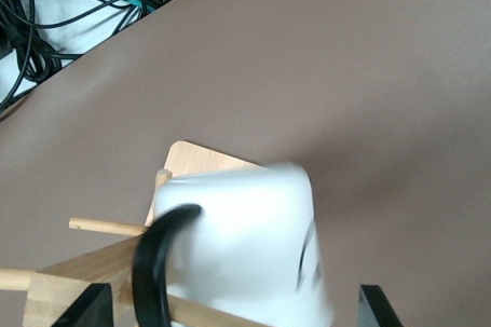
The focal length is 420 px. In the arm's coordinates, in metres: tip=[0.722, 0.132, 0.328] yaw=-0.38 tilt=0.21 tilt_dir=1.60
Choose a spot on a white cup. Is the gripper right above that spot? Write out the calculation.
White cup: at (243, 260)
Spot straight below the gripper: (247, 287)
Offset right in the picture ≈ -0.002 m
Offset up in the picture ≈ 0.012 m
Picture right, in the arm's axes = (cos(yaw), sin(yaw)) = (cos(-0.38), sin(-0.38)) = (0.929, -0.371)
Picture up, in the arm's axes = (-sin(yaw), cos(yaw)) = (0.371, 0.929)
Move = offset right × picture right + offset up × picture up = -0.002 × (0.929, -0.371) + 0.012 × (0.371, 0.929) = (0.003, 0.012) m
New position = tip + move = (0.722, 0.132) + (0.003, 0.012) = (0.725, 0.144) m
Distance to move = √(0.003² + 0.012²) = 0.012 m
Lined up (within 0.02 m)? 0.012 < 0.02, so yes
